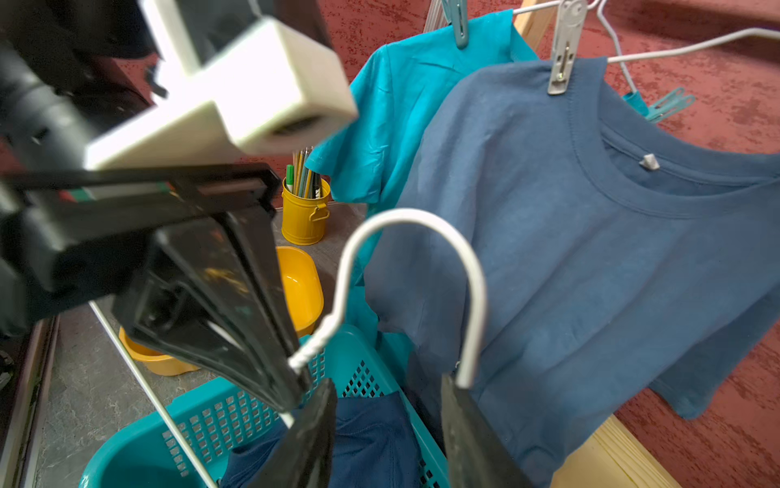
### You're trying to reach the grey-blue clothespin seen at (459, 22). Move left or right?
Confirmed: right.

### in the cam frame, jaws up or down toward the grey-blue clothespin seen at (459, 22)
Shift up, then it points at the grey-blue clothespin seen at (459, 22).

### Is the target, the small white tag, left or right of where the fingers are?
Right, as far as I can tell.

